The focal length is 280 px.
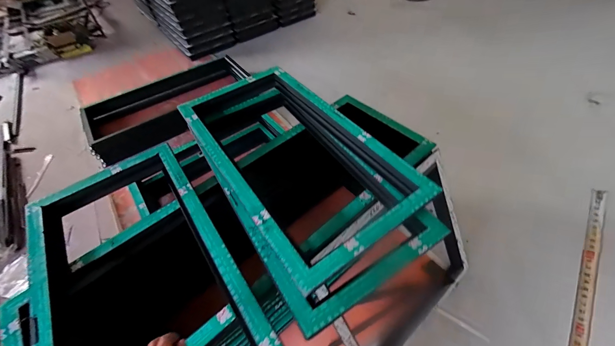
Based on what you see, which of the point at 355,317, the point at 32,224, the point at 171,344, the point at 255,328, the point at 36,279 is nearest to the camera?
the point at 171,344

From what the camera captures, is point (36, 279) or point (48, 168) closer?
point (36, 279)

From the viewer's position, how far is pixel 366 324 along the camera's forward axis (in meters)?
1.283

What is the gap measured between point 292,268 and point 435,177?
0.799 meters

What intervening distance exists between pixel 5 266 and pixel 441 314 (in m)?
2.399

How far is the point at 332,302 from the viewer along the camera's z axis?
2.196 ft

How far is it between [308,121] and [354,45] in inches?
67.17

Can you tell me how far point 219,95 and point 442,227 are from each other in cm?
96.1

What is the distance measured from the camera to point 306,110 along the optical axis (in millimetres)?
1151

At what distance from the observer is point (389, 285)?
1.364 meters

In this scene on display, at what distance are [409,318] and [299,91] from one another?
1.158 metres

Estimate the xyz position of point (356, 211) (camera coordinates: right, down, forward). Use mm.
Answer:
(159, 125, 899)

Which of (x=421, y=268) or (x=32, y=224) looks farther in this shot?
(x=421, y=268)

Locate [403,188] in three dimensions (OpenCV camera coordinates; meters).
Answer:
(0.293, 0.046, 0.841)

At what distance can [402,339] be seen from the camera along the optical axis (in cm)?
124.5

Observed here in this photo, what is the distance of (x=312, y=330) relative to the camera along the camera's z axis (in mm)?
629

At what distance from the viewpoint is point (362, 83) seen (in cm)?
253.1

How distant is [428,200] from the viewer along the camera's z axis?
770 millimetres

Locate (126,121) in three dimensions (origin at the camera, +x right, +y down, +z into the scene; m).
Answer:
(-1.542, -0.442, 2.352)

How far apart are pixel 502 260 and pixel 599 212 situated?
1323 mm

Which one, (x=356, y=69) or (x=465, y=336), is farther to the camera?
(x=356, y=69)

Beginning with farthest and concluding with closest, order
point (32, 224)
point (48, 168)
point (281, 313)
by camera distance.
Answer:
point (48, 168) > point (281, 313) > point (32, 224)

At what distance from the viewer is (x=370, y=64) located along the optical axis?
2.482m
